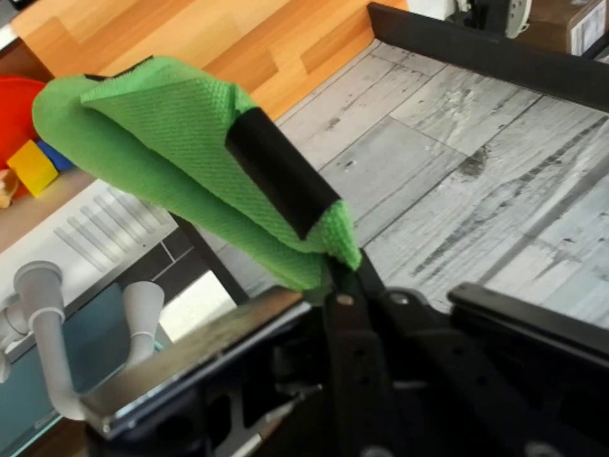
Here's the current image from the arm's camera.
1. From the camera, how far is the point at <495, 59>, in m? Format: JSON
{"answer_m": 0.465}
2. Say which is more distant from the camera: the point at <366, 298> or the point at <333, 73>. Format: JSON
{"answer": "point at <333, 73>"}
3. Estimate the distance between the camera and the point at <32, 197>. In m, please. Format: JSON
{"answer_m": 0.519}
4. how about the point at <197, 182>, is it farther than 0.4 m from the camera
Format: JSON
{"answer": false}
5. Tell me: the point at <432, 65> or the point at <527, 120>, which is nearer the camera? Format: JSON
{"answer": "point at <527, 120>"}
